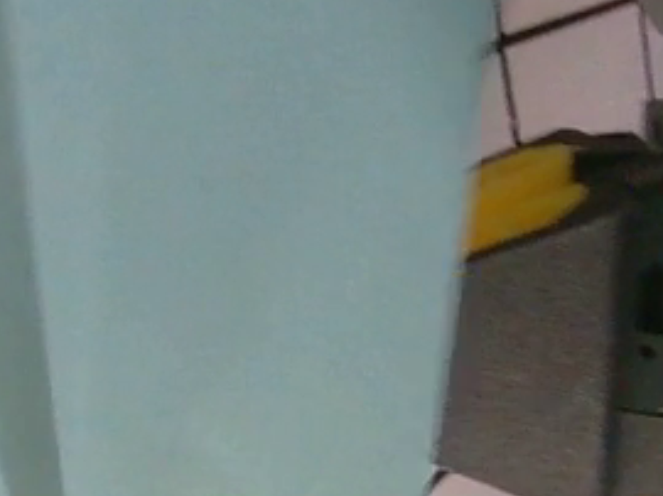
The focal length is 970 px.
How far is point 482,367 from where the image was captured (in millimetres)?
172

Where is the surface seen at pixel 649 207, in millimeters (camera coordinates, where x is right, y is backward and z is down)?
(54, -165, -7)

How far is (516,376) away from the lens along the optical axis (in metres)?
0.17

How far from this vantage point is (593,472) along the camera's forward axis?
0.17 meters

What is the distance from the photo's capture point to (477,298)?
0.554ft

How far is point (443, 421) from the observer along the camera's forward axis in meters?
0.18

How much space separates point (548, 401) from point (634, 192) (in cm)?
3.9

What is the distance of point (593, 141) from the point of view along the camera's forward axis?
0.674ft

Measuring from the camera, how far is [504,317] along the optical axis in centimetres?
16.9

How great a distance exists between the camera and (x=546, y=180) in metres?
0.20

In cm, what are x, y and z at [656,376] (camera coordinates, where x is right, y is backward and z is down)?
(5.8, -17.3, 2.3)

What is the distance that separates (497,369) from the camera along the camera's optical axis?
0.17 metres

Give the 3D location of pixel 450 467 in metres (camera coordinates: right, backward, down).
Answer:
(0.022, -0.180, 0.041)
